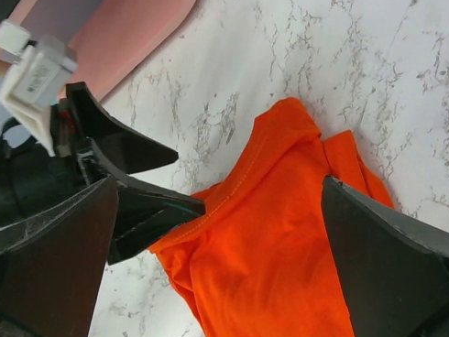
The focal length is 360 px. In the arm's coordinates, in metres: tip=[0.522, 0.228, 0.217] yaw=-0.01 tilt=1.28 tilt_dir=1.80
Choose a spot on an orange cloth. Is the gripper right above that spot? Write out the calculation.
Orange cloth: at (250, 266)
Where the gripper would land: (370, 222)
Offset right in the image ≈ -0.099 m
Offset up in the image ≈ -0.034 m
Image right, in the arm's axes = (cos(yaw), sin(yaw)) = (cos(-0.01), sin(-0.01)) = (1.000, -0.010)
Image up, in the arm's axes = (-sin(yaw), cos(yaw)) = (0.010, 1.000)
Move = offset right × image right + offset up × image up = -0.099 × (1.000, -0.010) + (-0.034) × (0.010, 1.000) = (-0.099, -0.033) m
Goal = tip + move = (0.522, 0.228) + (-0.099, -0.033) = (0.423, 0.195) m
Length of the move = √((-0.099)² + (-0.033)²) = 0.104 m
Lined up (within 0.02 m)? 0.104 ≥ 0.02, so no
